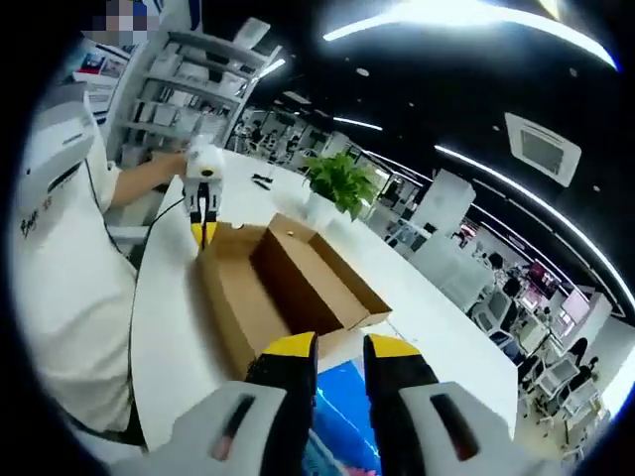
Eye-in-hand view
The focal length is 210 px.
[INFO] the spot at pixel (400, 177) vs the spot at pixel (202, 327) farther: The spot at pixel (400, 177).
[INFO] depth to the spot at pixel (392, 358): 8 centimetres.
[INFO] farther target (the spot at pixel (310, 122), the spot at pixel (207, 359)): The spot at pixel (310, 122).
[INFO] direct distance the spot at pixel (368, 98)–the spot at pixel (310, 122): 240 centimetres.
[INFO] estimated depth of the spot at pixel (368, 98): 346 centimetres.
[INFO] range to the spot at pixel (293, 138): 541 centimetres.
